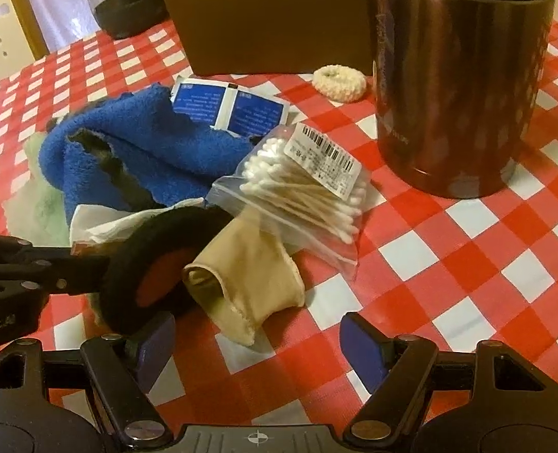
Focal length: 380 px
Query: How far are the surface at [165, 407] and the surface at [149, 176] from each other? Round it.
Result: 15 cm.
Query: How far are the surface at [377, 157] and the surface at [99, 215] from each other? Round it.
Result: 19 cm.
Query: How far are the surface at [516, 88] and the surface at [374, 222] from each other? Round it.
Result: 12 cm.
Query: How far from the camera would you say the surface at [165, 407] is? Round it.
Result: 19 cm.
